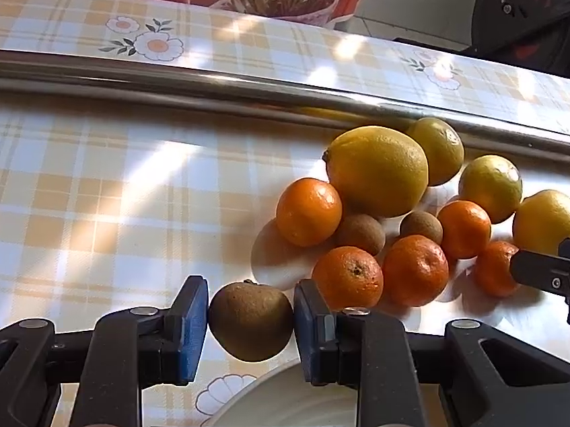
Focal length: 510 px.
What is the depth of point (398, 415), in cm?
6.5
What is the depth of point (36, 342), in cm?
8.7
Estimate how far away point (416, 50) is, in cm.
49.7
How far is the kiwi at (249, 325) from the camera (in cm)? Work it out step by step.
Real span ≈ 2.3 cm
Opposite edges: (241, 361), (260, 284)
Span in the image = √((260 − 241)² + (361 − 284)²) = 79 px
Depth = focal length × real span ÷ span in the image = 510 × 2.3 ÷ 79 = 14.8 cm
